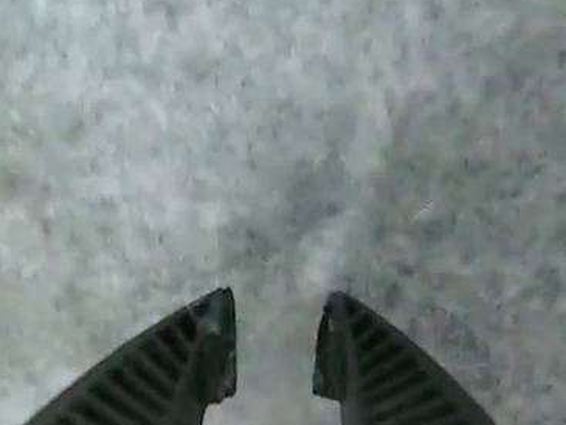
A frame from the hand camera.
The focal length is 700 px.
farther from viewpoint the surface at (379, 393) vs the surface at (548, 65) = The surface at (548, 65)
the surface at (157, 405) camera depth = 99 millimeters
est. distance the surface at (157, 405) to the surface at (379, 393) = 32 millimeters
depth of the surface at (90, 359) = 144 millimeters
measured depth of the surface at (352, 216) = 139 millimeters
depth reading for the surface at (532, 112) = 137 millimeters
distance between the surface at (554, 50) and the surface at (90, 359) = 110 millimeters
